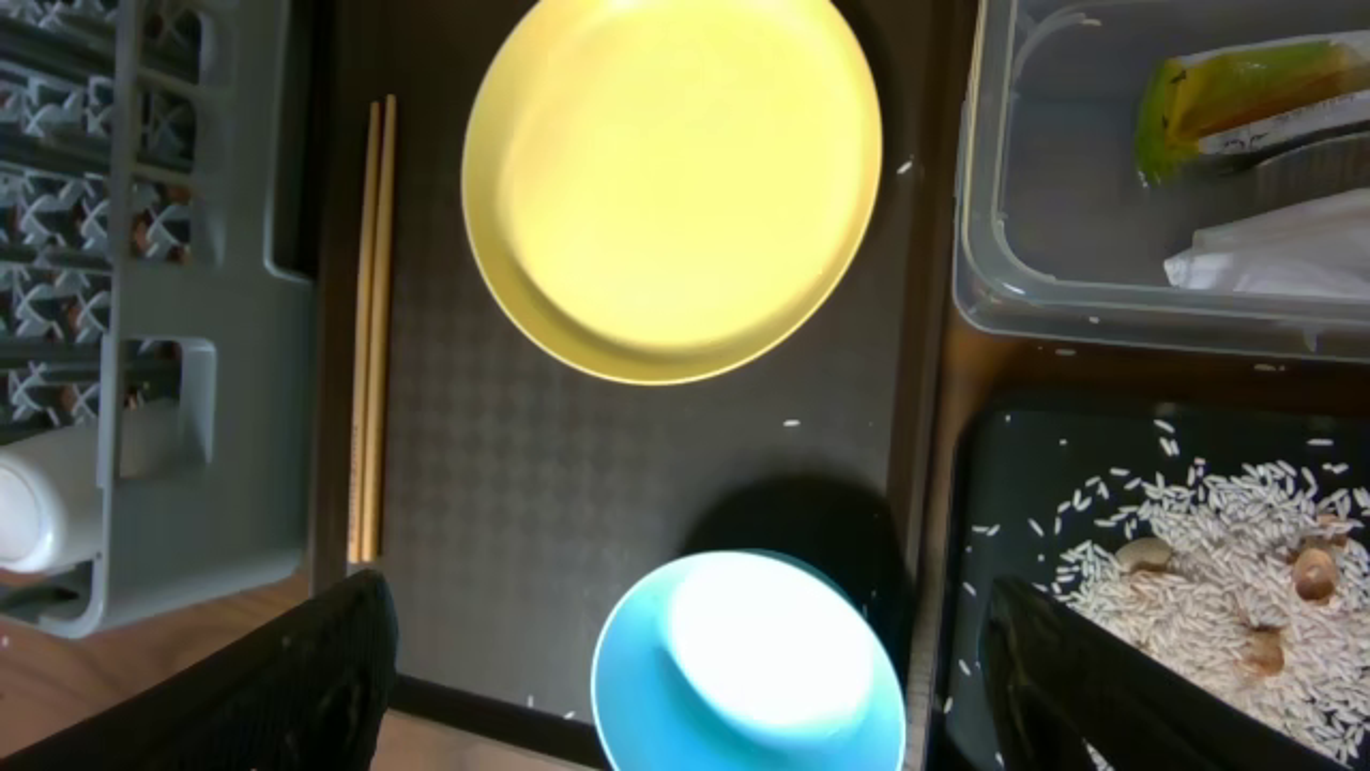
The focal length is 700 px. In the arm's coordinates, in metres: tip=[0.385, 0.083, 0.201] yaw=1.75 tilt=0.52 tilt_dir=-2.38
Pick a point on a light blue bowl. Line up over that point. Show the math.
Light blue bowl: pixel (668, 727)
Where the gripper would land: (827, 466)
Error right in the image: about -0.061 m
Error up in the image: about -0.109 m
Image right, in the arm's axes = (cos(yaw), sin(yaw)) = (cos(1.75), sin(1.75)) = (-0.178, 0.984)
Image up, in the arm's axes = (-sin(yaw), cos(yaw)) = (-0.984, -0.178)
Move = error right * image right + error up * image up = -0.061 * (-0.178, 0.984) + (-0.109) * (-0.984, -0.178) = (0.118, -0.041) m
Target = tip + move = (0.385, 0.083) + (0.118, -0.041) = (0.503, 0.042) m
Distance to move = sqrt(0.118^2 + (-0.041)^2) = 0.125 m
Already lined up (within 0.02 m)? 0.125 >= 0.02, so no
